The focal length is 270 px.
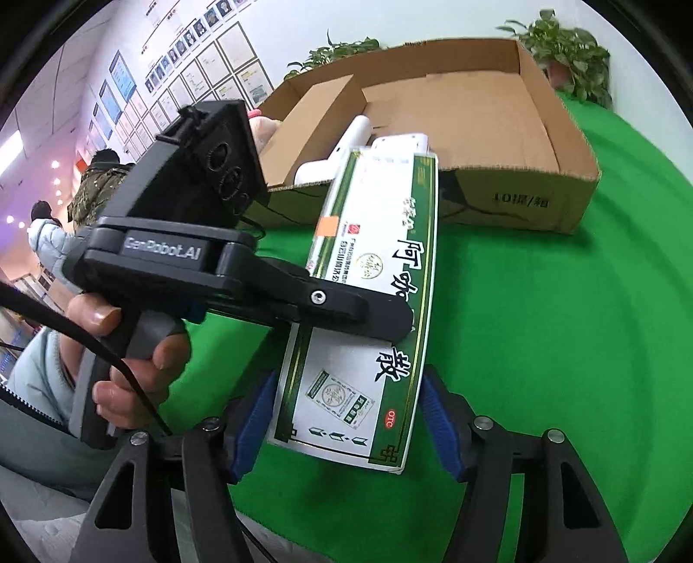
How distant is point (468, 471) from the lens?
6.1 cm

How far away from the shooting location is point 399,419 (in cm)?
10.7

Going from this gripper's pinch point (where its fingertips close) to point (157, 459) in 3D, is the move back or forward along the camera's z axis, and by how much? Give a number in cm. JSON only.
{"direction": "back", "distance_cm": 7.1}

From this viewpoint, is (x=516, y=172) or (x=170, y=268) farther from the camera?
(x=516, y=172)

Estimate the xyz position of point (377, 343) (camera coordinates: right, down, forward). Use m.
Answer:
(0.015, 0.018, 0.117)

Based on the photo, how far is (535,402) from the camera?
0.124 meters

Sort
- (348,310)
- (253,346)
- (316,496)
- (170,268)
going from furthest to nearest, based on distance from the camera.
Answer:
(253,346)
(316,496)
(348,310)
(170,268)

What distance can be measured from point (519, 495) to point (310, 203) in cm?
28.6

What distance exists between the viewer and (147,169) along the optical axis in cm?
8.5

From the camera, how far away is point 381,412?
10.8cm

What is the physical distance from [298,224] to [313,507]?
0.875ft

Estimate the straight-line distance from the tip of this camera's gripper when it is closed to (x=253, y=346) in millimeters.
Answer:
142

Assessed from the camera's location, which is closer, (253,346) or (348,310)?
(348,310)

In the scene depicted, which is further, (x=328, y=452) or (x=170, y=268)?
(x=328, y=452)

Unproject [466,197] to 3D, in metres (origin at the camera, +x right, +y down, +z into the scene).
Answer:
(0.092, -0.079, 0.176)

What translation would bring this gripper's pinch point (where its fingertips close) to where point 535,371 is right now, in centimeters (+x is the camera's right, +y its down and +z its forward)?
(11.9, 0.7, 0.4)

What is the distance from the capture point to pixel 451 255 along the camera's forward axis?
0.647ft

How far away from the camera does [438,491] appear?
0.123m

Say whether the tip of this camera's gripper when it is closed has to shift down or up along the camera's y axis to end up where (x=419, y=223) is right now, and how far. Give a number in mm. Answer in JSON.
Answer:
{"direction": "up", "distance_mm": 79}

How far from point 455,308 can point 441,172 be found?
0.096m

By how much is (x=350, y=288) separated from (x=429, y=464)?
11.7 cm

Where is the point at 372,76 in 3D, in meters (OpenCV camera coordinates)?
(0.054, -0.436, 0.380)

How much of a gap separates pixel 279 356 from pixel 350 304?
142mm

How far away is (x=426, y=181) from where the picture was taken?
147mm

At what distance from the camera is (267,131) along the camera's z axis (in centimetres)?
32.8

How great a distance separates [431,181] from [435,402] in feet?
0.412

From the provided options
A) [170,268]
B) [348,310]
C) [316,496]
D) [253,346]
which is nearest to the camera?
[170,268]
